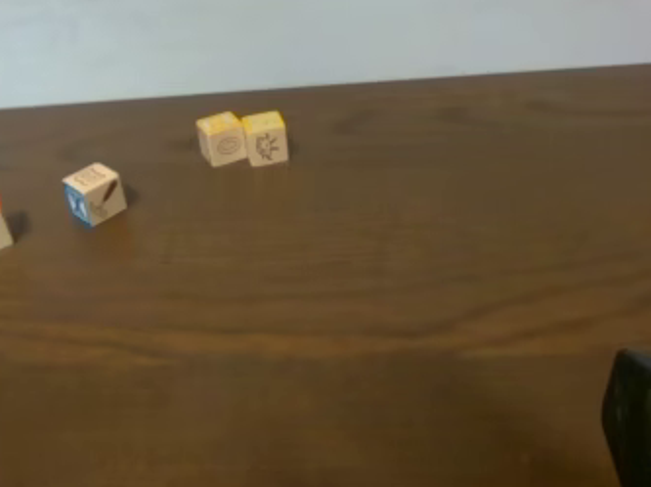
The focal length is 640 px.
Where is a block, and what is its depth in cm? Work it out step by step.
Position in the image: (94, 184)
Edge pixels: (82, 169), (107, 218)
Span in the image = √((107 − 82)² + (218 − 169)²) = 55 px
Actual span ≈ 3.8 cm
Distance from the camera = focal length × actual span ÷ span in the image = 640 × 3.8 ÷ 55 = 44.2 cm
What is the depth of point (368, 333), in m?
0.329
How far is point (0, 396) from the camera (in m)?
0.320
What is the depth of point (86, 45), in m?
0.604
